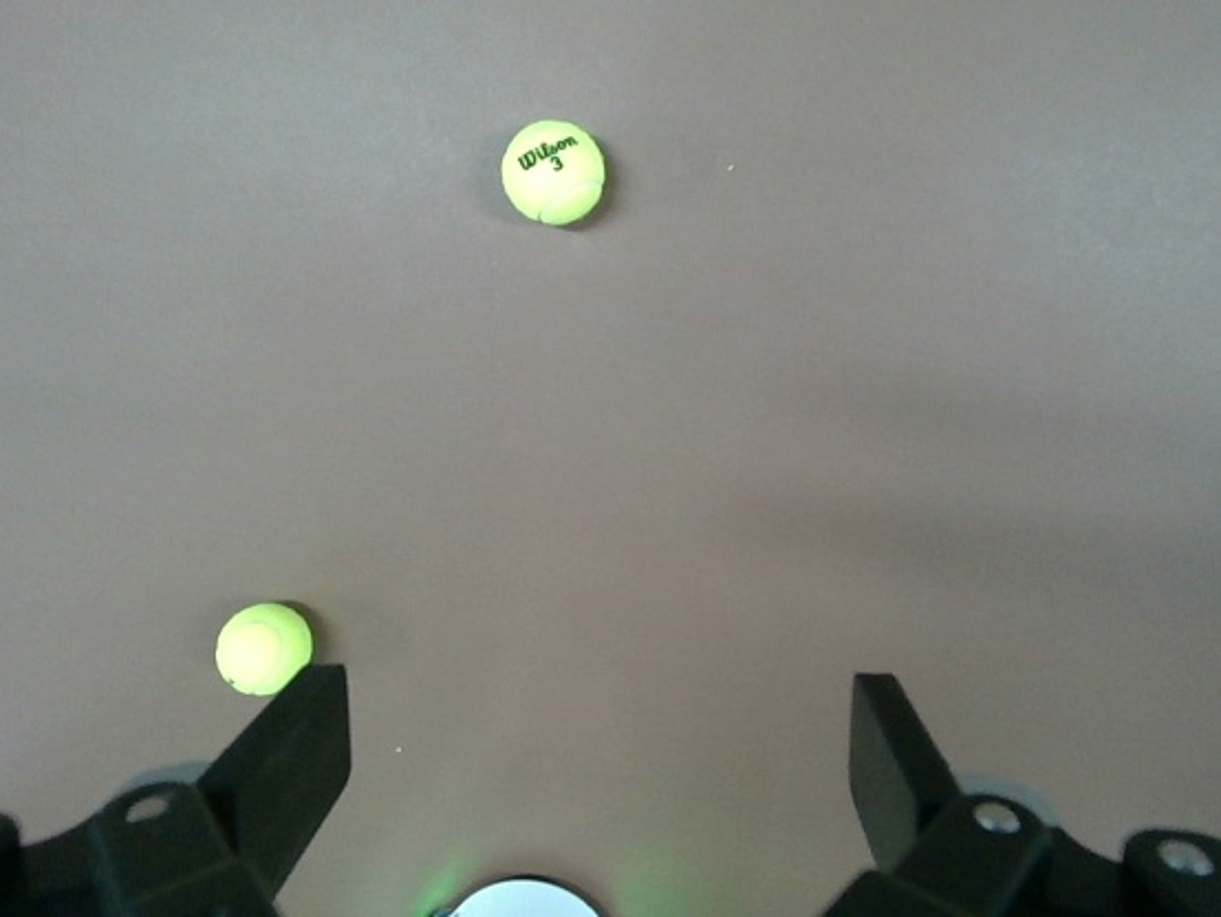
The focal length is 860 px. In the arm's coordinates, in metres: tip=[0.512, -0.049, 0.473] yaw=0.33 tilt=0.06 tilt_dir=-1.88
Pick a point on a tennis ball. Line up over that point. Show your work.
Tennis ball: at (552, 166)
Going straight down, the gripper lands at: (663, 393)
Error right in the image ≈ -0.068 m
Error up in the image ≈ 0.160 m
Image right, in the arm's axes = (cos(yaw), sin(yaw)) = (cos(0.33), sin(0.33)) = (0.946, 0.324)
Image up, in the arm's axes = (-sin(yaw), cos(yaw)) = (-0.324, 0.946)
Move = error right × image right + error up × image up = -0.068 × (0.946, 0.324) + 0.160 × (-0.324, 0.946) = (-0.116, 0.129) m
New position = tip + move = (0.512, -0.049) + (-0.116, 0.129) = (0.396, 0.080) m
Length of the move = √((-0.116)² + 0.129²) = 0.173 m
Lined up before moving (within 0.02 m)? 0.173 ≥ 0.02, so no
